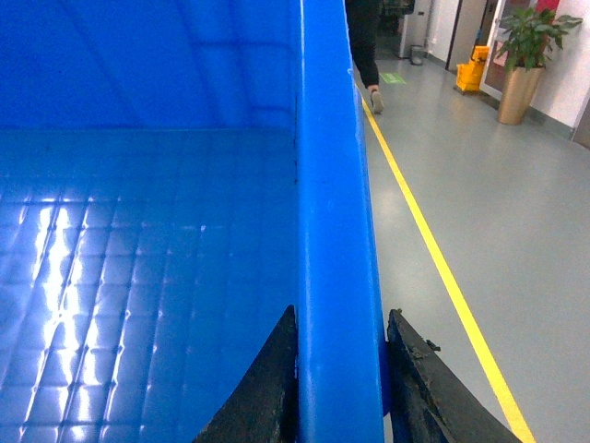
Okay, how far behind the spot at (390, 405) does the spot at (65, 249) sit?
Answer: 6.9 inches
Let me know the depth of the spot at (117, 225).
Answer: 10.2 inches
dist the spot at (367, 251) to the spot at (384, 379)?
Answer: 1.1 inches
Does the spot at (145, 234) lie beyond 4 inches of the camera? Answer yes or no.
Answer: yes
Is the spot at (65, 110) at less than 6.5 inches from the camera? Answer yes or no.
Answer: no
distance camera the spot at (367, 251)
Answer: 3.2 inches
